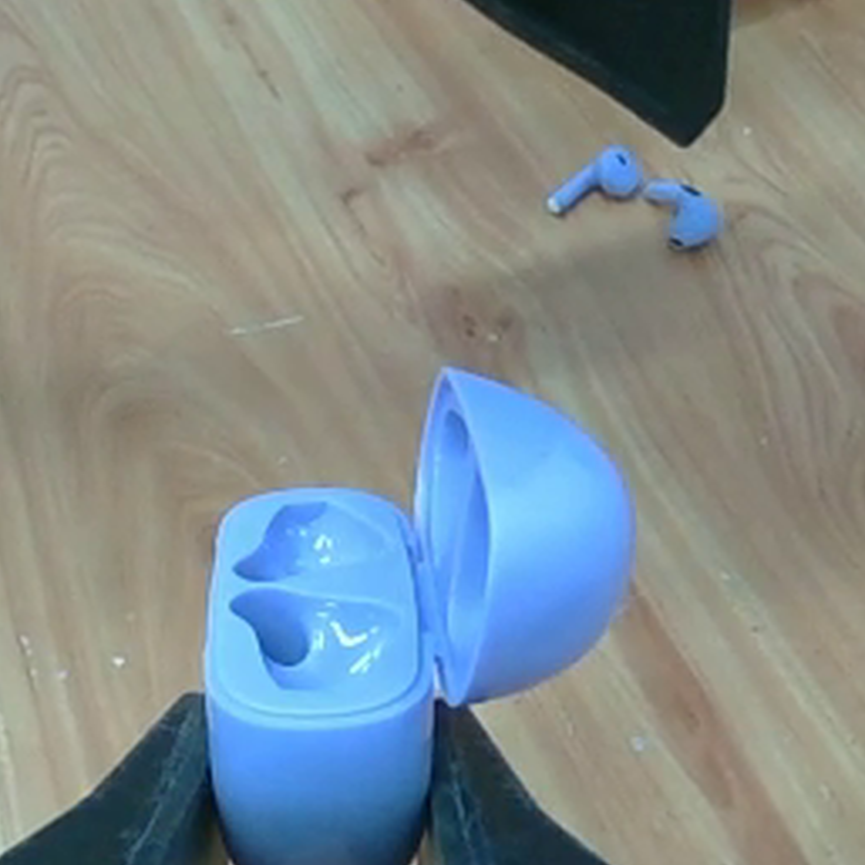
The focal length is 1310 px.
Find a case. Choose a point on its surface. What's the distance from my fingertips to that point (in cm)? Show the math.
Where the fingertips would meet: pixel (327, 733), depth ~ 14.9 cm
Case: pixel (361, 610), depth ~ 11.8 cm
Ahead = object depth - fingertip depth = 11.8 - 14.9 = -3.1 cm
Right of the fingertips ~ 0.4 cm
Down from the fingertips ~ -1.5 cm
Total distance = sqrt(ahead**2 + right**2 + down**2) = sqrt((-3.1)**2 + 0.4**2 + (-1.5)**2) = 3.5 cm
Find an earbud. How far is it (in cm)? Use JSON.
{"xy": [614, 166], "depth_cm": 42.7}
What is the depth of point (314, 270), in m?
0.416
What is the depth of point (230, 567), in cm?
12.4
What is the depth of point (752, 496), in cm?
35.9
